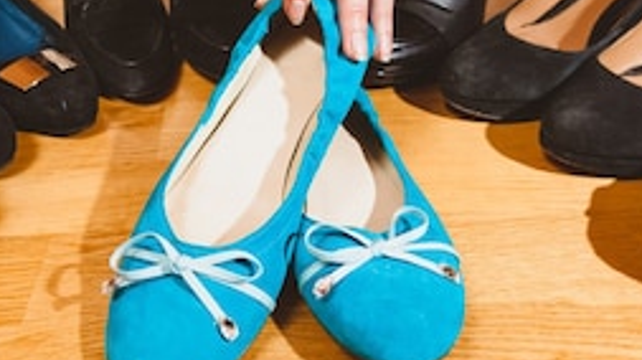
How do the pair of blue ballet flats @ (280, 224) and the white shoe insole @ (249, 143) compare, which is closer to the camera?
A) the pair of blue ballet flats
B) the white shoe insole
A
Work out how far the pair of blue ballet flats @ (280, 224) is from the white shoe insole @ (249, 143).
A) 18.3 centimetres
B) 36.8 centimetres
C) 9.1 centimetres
C
